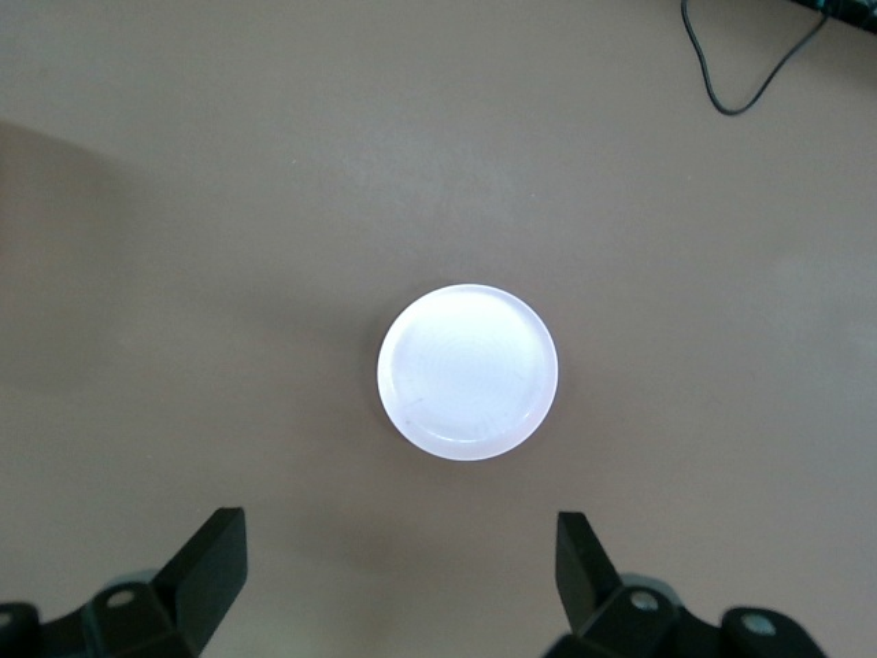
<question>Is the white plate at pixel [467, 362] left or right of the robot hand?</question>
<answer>right</answer>
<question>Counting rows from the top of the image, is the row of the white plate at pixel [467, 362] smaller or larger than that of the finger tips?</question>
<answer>smaller</answer>
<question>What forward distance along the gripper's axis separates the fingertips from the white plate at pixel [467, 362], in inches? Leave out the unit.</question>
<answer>15.5</answer>
